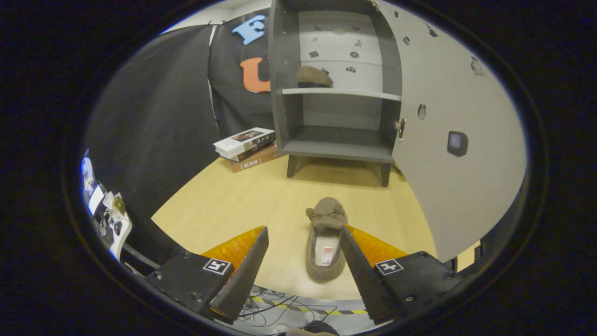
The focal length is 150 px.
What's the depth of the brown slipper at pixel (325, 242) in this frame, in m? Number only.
0.29
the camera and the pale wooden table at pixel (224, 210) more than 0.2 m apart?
Yes
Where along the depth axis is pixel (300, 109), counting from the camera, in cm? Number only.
59
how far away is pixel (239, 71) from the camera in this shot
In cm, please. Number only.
69
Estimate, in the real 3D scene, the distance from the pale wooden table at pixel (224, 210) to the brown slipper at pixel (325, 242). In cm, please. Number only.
31
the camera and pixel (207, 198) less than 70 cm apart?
Yes
